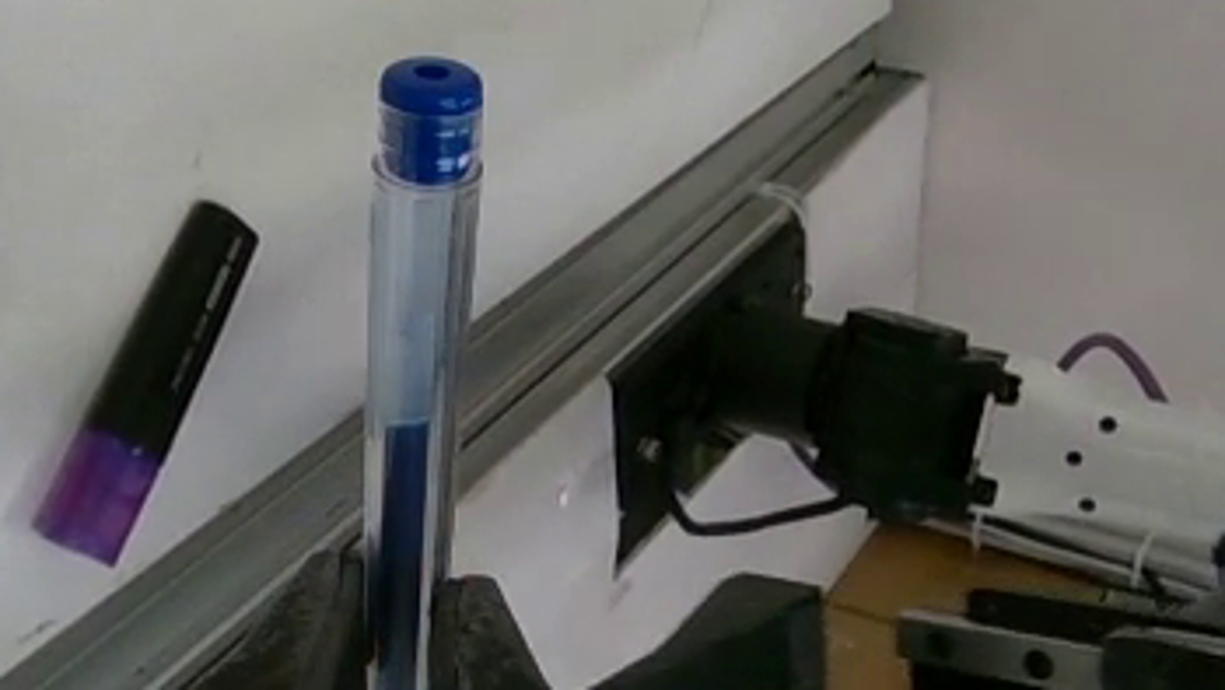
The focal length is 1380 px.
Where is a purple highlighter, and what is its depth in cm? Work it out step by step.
Position in the image: (131, 422)
Opposite edges: (72, 547), (228, 210)
Size in pixels = √((228 − 72)² + (547 − 210)²) = 371 px
Real size ≈ 10.4 cm
Depth = focal length × real size ÷ size in pixels = 1380 × 10.4 ÷ 371 = 38.7 cm
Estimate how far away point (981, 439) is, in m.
0.59
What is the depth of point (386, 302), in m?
0.12
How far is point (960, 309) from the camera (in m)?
0.93
